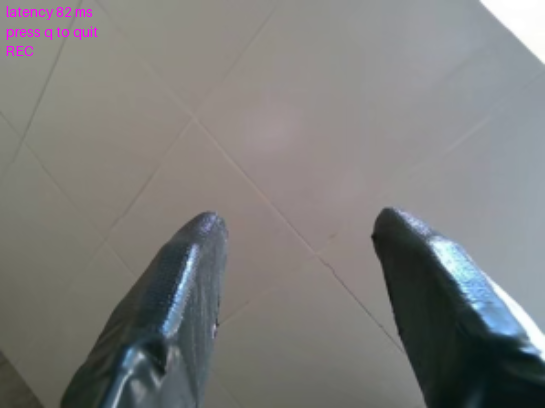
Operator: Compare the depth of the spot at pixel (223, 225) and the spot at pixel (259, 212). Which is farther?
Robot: Checking the spot at pixel (223, 225) against the spot at pixel (259, 212), the farther from the camera turns out to be the spot at pixel (259, 212).
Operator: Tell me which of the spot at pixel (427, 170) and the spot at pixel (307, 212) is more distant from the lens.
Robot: For the spot at pixel (427, 170) versus the spot at pixel (307, 212), the deeper object is the spot at pixel (307, 212).
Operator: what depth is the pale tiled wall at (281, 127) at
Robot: The estimated depth of the pale tiled wall at (281, 127) from the camera is 34.6 centimetres.
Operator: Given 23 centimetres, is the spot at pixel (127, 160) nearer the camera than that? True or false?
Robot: false
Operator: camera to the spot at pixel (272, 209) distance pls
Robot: The z-distance from the camera to the spot at pixel (272, 209) is 37.4 centimetres.
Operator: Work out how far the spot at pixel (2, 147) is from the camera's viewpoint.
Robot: The estimated depth of the spot at pixel (2, 147) from the camera is 52.1 centimetres.
